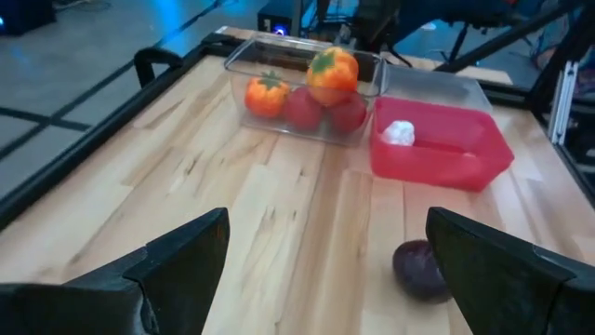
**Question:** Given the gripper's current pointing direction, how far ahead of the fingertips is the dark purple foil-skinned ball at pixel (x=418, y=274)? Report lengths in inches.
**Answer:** About 5.5 in

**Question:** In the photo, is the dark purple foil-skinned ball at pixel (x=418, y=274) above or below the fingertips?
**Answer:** Below

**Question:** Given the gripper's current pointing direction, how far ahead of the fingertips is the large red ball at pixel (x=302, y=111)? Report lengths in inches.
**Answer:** About 14.4 in

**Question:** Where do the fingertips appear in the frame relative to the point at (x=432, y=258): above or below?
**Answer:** Above

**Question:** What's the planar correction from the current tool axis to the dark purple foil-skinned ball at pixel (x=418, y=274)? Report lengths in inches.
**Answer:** Right by 4.0 in; down by 5.3 in

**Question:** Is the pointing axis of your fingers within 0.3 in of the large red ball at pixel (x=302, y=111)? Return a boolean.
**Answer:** False

